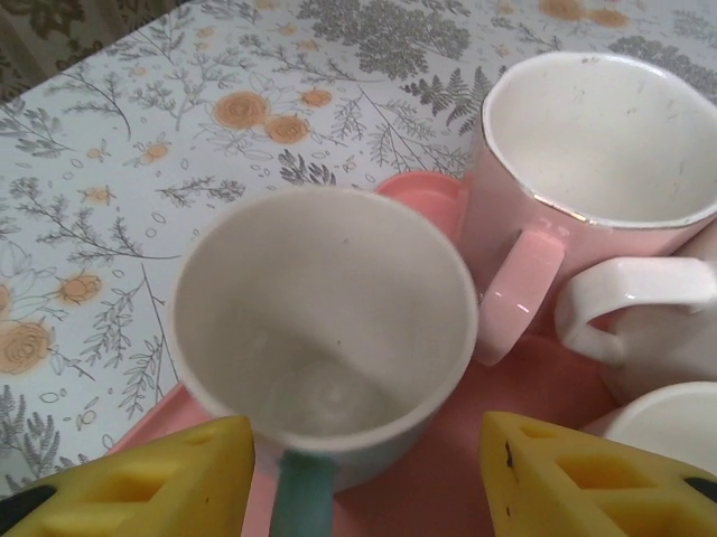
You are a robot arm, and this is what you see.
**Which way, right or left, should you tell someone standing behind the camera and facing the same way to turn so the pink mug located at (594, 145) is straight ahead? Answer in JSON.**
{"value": "right"}

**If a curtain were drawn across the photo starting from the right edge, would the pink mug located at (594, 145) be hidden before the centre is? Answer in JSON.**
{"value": "yes"}

